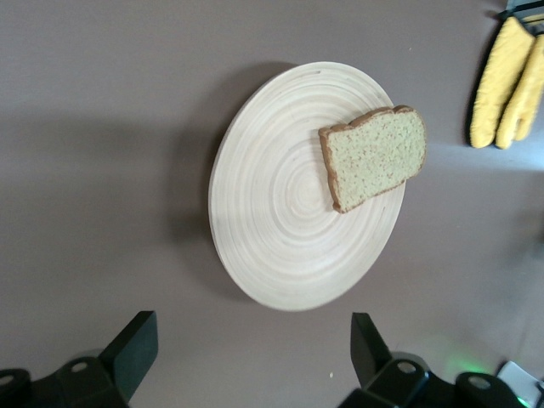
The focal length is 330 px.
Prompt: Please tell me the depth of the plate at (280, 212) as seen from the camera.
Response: Approx. 41.2 cm

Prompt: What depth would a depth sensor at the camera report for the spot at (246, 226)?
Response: Approx. 37.8 cm

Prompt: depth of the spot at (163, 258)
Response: Approx. 35.3 cm

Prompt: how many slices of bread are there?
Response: there's just one slice of bread.

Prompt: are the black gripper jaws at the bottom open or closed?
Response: they're open, with a wide gap between them.

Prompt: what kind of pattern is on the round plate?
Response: concentric rings

